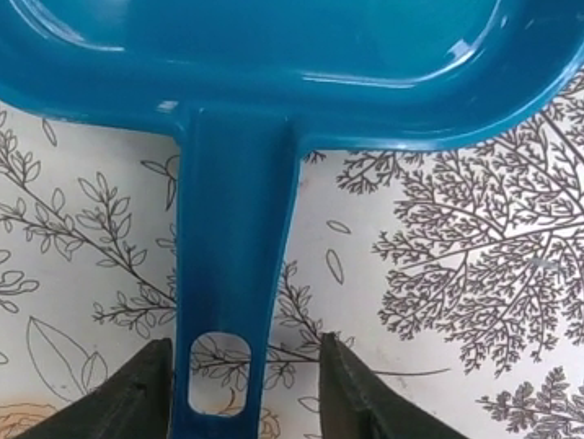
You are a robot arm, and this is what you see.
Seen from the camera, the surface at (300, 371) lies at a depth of 6 inches.
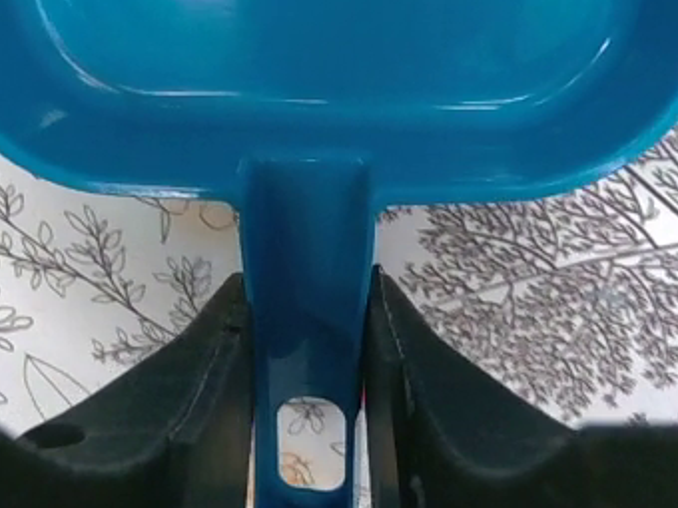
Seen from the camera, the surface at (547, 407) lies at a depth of 7 inches.
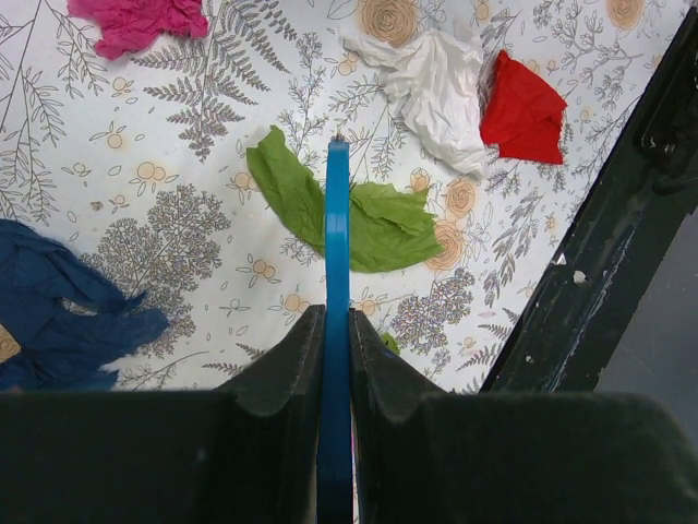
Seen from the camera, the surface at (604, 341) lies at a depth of 17 inches.
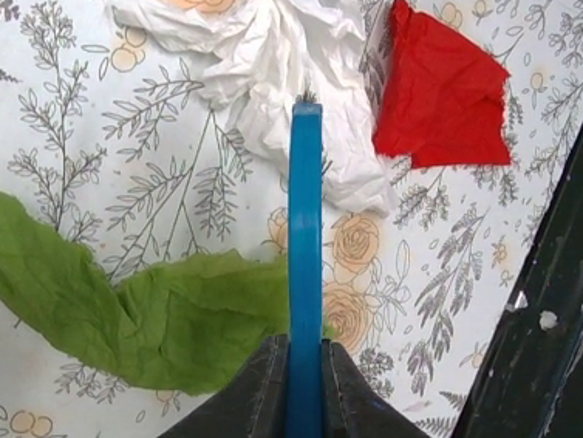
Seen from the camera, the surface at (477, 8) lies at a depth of 12 inches.
